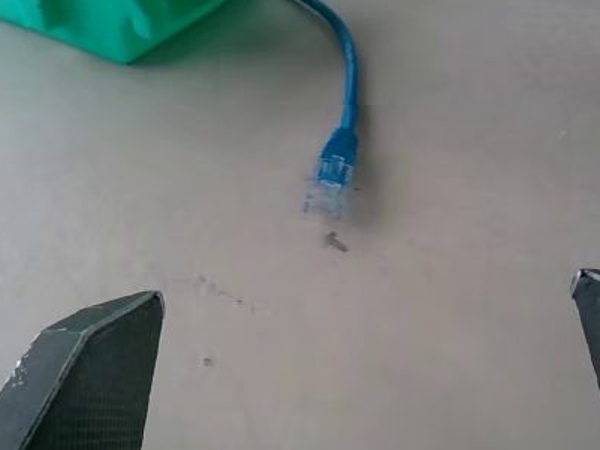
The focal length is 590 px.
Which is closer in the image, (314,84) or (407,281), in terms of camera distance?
(407,281)

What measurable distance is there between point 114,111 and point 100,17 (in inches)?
1.43

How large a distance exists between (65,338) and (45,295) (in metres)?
0.087

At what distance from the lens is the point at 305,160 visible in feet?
0.656

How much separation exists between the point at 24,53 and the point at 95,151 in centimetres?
7.4

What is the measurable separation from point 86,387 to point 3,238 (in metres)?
0.114

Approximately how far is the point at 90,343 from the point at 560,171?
0.581 ft

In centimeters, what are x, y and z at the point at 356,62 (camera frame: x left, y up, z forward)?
(-2.4, 6.7, 24.9)

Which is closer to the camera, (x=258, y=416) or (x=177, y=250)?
(x=258, y=416)

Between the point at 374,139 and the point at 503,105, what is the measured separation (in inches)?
2.33

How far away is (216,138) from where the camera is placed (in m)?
0.207

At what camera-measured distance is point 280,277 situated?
0.532 ft

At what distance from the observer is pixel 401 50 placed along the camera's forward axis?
25.9cm

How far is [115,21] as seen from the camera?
0.220 metres

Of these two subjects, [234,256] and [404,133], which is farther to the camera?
[404,133]

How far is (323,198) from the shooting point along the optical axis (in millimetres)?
186

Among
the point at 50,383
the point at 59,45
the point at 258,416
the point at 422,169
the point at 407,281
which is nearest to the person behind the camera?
the point at 50,383

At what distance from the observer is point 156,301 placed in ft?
0.319

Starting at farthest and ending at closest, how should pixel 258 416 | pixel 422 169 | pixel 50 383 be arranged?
pixel 422 169
pixel 258 416
pixel 50 383

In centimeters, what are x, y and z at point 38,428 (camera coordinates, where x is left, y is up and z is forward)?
(2.7, -2.1, 6.0)

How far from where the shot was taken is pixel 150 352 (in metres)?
0.093

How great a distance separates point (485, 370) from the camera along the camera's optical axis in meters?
0.140

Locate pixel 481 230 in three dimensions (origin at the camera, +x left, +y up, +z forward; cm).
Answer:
(-5.5, -0.2, 17.9)
